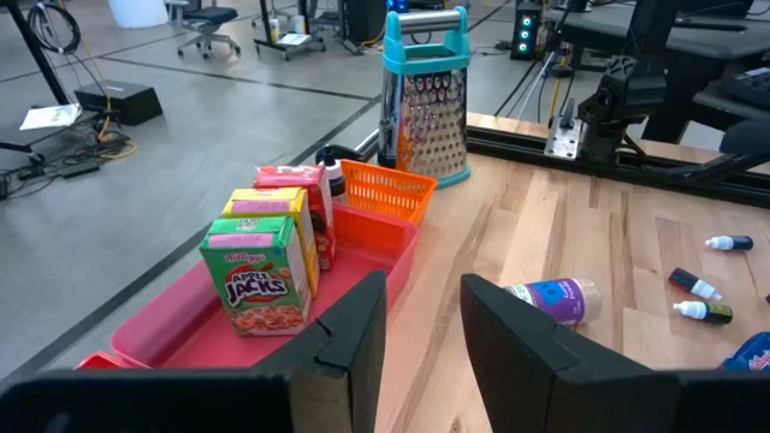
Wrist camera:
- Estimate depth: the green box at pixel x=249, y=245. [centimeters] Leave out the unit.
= 32.4
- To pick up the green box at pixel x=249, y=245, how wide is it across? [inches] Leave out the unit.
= 3.2
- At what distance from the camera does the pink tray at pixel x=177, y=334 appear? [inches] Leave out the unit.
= 15.1
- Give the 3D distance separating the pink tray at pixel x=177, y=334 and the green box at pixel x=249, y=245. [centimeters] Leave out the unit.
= 14.4
